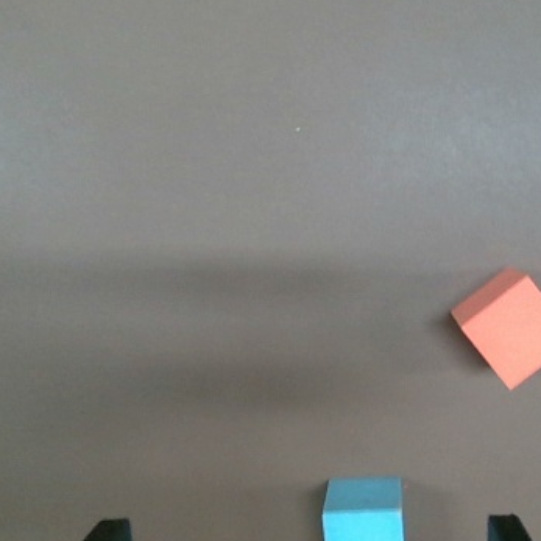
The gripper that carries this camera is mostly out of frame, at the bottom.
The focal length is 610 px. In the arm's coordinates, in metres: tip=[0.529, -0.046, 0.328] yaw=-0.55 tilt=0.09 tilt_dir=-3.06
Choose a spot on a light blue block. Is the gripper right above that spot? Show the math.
Light blue block: pixel (364, 505)
Where the gripper would land: (362, 310)
Offset right in the picture ≈ 0.002 m
Offset up in the picture ≈ -0.149 m
Picture right, in the arm's axes = (cos(yaw), sin(yaw)) = (cos(-0.55), sin(-0.55)) = (0.853, -0.523)
Picture up, in the arm's axes = (-sin(yaw), cos(yaw)) = (0.523, 0.853)
Move = offset right × picture right + offset up × picture up = 0.002 × (0.853, -0.523) + (-0.149) × (0.523, 0.853) = (-0.076, -0.128) m
Goal = tip + move = (0.529, -0.046) + (-0.076, -0.128) = (0.453, -0.174) m
Distance to move = √((-0.076)² + (-0.128)²) = 0.149 m
Lined up (within 0.02 m)? 0.149 ≥ 0.02, so no
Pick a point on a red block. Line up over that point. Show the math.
Red block: pixel (509, 318)
Where the gripper would land: (362, 310)
Offset right in the picture ≈ 0.106 m
Offset up in the picture ≈ 0.005 m
Picture right, in the arm's axes = (cos(yaw), sin(yaw)) = (cos(-0.55), sin(-0.55)) = (0.853, -0.523)
Picture up, in the arm's axes = (-sin(yaw), cos(yaw)) = (0.523, 0.853)
Move = offset right × picture right + offset up × picture up = 0.106 × (0.853, -0.523) + 0.005 × (0.523, 0.853) = (0.093, -0.051) m
Goal = tip + move = (0.529, -0.046) + (0.093, -0.051) = (0.622, -0.097) m
Distance to move = √(0.093² + (-0.051)²) = 0.106 m
Lined up already (within 0.02 m)? 0.106 ≥ 0.02, so no
